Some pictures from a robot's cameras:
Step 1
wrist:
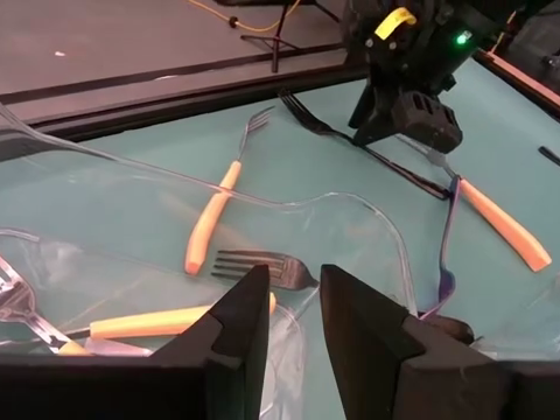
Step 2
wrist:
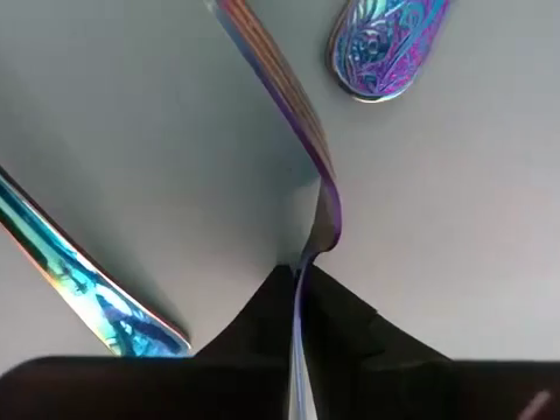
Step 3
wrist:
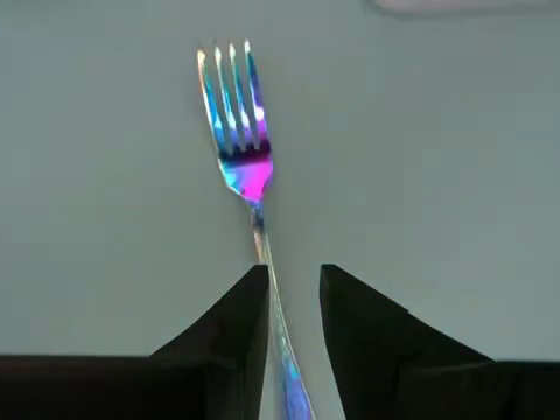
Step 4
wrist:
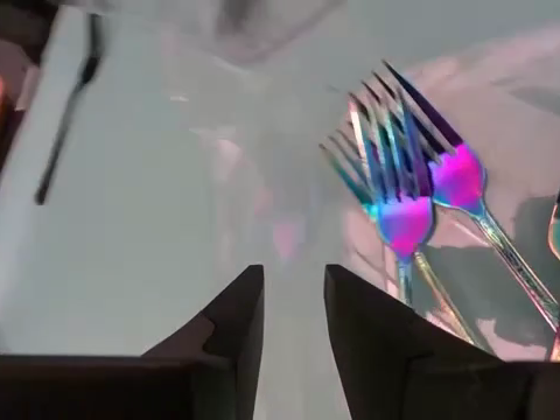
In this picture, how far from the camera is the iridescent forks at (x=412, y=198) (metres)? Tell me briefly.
Roughly 0.165 metres from the viewpoint.

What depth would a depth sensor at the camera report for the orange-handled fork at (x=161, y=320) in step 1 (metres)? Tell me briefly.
I'd say 0.213 metres.

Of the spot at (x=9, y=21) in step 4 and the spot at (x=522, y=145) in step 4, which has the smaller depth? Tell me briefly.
The spot at (x=522, y=145) in step 4 is nearer the lens.

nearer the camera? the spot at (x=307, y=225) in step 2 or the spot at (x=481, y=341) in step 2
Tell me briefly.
Should be the spot at (x=307, y=225) in step 2.

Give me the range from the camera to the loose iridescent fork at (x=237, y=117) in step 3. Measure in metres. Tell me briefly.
Around 0.166 metres.

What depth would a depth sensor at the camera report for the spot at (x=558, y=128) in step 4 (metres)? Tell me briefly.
Looks like 0.142 metres.

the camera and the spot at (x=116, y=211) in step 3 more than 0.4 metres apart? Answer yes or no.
no

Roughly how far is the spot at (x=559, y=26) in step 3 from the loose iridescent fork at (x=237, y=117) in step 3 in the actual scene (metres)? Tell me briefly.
About 0.149 metres.

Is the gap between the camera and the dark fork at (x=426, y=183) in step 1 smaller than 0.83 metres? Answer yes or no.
yes

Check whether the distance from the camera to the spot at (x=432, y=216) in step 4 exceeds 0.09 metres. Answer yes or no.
yes

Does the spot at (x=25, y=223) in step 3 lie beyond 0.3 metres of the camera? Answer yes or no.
no

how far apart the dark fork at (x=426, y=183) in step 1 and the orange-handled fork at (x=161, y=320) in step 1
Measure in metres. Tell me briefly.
0.303 metres

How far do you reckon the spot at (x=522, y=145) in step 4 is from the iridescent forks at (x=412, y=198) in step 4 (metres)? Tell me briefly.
I get 0.044 metres.

